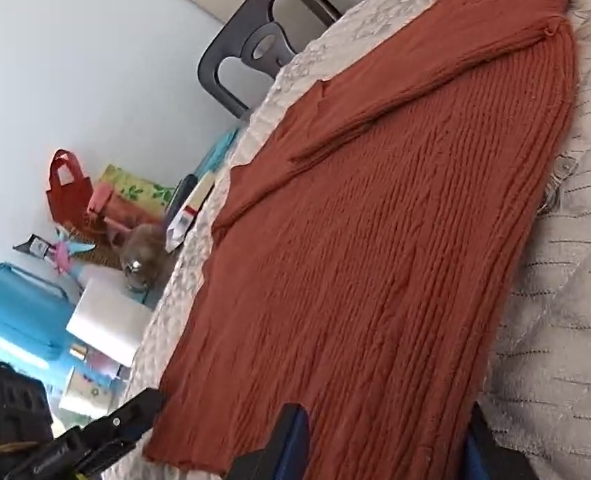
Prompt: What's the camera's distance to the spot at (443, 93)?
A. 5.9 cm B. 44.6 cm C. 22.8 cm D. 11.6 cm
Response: C

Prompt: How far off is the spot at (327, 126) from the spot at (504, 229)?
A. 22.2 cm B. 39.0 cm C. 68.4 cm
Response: A

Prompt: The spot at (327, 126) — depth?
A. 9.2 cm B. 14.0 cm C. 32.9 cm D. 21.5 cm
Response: C

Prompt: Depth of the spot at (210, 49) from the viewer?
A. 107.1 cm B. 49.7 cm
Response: A

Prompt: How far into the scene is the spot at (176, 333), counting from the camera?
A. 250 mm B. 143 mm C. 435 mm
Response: C

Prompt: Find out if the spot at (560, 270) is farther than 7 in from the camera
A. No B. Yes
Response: A

